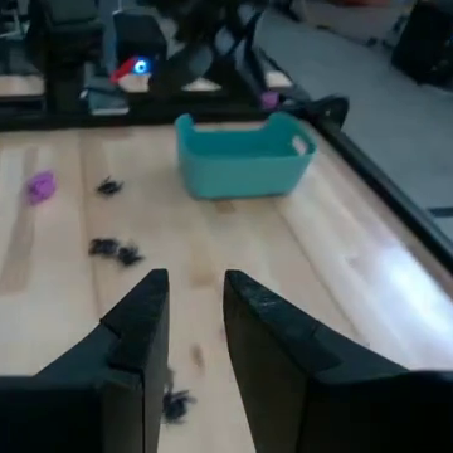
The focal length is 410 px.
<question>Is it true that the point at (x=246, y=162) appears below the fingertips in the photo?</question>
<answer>No.</answer>
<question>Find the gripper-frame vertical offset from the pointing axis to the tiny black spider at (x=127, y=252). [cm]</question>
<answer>The gripper should go 10.8 cm down.</answer>
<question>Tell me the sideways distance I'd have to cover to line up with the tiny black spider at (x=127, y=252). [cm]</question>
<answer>Approximately 4.8 cm left.</answer>
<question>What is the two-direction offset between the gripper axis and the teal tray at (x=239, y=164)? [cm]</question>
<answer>Move 6.6 cm right and 3.8 cm down.</answer>
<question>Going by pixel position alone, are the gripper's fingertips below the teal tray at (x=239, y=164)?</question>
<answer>Yes.</answer>
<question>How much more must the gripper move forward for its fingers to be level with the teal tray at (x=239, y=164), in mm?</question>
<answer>The teal tray at (x=239, y=164): 334 mm.</answer>
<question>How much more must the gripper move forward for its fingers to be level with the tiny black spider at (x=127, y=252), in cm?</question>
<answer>Estimated 26.4 cm.</answer>
